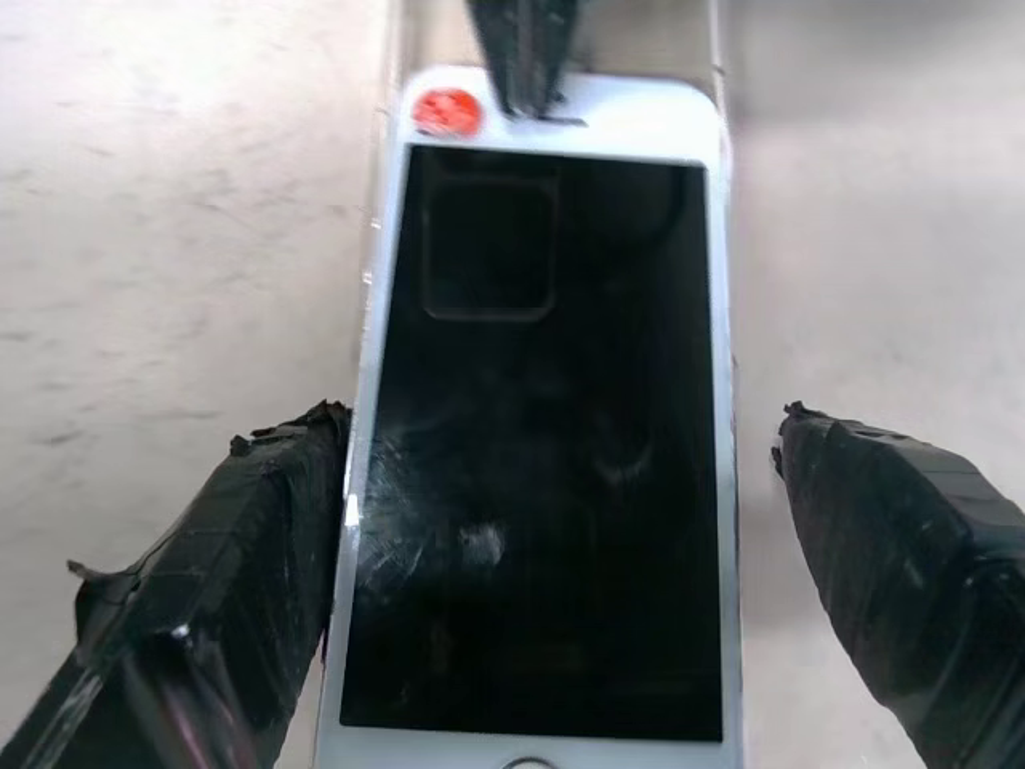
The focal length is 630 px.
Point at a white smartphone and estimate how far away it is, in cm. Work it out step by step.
Pixel: (538, 616)
Opposite edges: (354, 418), (731, 418)
Size in pixels = 731 - 354 = 377 px
Actual size ~ 5.6 cm
Distance from the camera = focal length * actual size / size in pixels = 630 * 5.6 / 377 = 9.4 cm
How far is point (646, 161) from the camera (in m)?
0.10
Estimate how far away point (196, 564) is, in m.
0.06
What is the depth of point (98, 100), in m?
0.12
